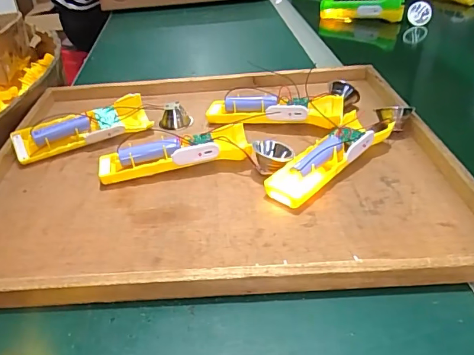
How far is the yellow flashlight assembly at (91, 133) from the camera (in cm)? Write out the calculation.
Opposite edges: (14, 150), (145, 110)
Actual span ≈ 16.9 cm
Span in pixels = √((145 − 14)² + (150 − 110)²) = 137 px
Focal length ≈ 430 px
Distance = focal length × actual span / span in pixels = 430 × 16.9 / 137 = 53.0 cm
